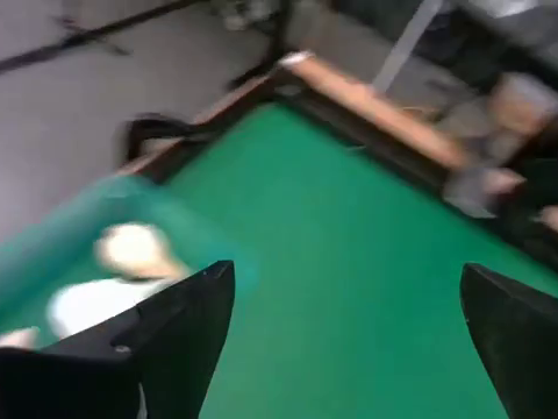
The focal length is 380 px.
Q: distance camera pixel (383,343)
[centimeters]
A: 32.3 centimeters.
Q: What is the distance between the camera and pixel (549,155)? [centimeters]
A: 46.3 centimeters.
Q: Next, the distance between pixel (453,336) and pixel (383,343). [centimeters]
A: 8.0 centimeters.
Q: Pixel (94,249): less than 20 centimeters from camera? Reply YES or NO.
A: NO.
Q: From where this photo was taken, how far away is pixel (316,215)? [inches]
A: 15.5 inches.
